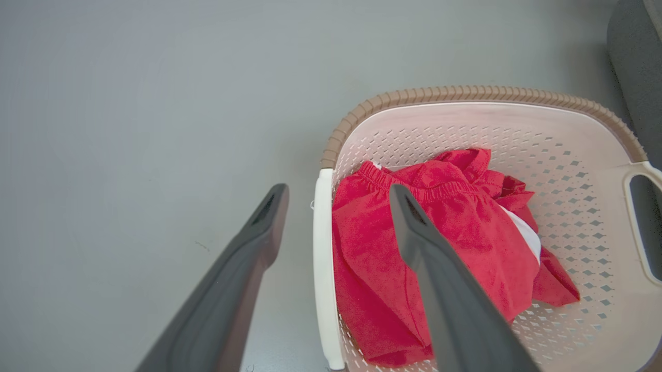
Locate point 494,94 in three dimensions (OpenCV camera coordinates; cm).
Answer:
(12.9, -6.5, 19.3)

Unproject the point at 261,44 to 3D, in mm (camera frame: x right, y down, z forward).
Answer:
(-87, -174, 325)

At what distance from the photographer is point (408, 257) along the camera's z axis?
85 mm

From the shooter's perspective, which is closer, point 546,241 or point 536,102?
point 536,102

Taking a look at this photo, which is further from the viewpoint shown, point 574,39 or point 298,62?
point 574,39

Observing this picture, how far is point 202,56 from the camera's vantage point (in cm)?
31.0

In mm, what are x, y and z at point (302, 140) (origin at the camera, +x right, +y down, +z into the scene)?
(-32, -45, 309)

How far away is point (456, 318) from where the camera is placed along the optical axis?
5.8cm

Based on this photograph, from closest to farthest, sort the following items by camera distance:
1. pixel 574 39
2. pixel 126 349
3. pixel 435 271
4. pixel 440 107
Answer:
1. pixel 435 271
2. pixel 440 107
3. pixel 126 349
4. pixel 574 39

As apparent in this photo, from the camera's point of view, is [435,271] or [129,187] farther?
[129,187]

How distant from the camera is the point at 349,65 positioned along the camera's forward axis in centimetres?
33.9

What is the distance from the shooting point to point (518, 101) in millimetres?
204

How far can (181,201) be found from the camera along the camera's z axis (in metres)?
0.277

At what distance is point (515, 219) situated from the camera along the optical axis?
24.0 centimetres

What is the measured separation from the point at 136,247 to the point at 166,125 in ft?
0.453

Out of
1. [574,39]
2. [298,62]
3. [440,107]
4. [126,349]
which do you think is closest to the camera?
[440,107]

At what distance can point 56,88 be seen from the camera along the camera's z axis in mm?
275

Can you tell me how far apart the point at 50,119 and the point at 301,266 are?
32.8 centimetres

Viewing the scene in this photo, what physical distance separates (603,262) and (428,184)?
6.78 inches

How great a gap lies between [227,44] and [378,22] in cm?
21.1

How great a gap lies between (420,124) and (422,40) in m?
0.226

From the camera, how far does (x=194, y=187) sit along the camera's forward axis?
0.923ft

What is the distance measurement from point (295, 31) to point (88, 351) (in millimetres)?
433
